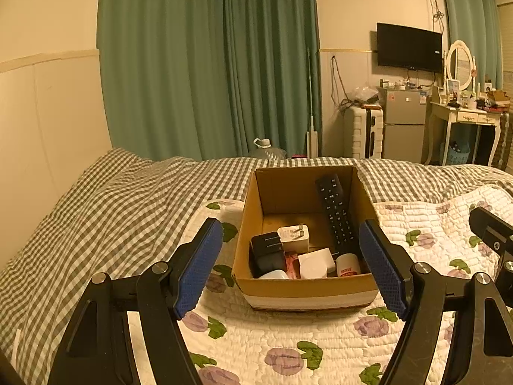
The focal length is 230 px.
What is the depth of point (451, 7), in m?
1.52
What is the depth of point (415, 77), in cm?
191.3
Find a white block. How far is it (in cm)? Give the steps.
Pixel: (315, 263)
Opposite edges: (299, 270), (334, 260)
Size in the image = √((334 - 299)² + (270 - 260)²) = 36 px
Physical size ≈ 5.4 cm
Distance from the camera = focal length · physical size / size in the image = 230 · 5.4 / 36 = 34.5 cm
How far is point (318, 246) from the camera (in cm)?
37.8
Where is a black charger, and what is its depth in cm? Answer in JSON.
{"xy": [267, 252], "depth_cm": 29.5}
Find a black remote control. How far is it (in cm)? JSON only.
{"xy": [336, 211], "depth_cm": 37.1}
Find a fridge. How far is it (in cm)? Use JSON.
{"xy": [405, 123], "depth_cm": 175.8}
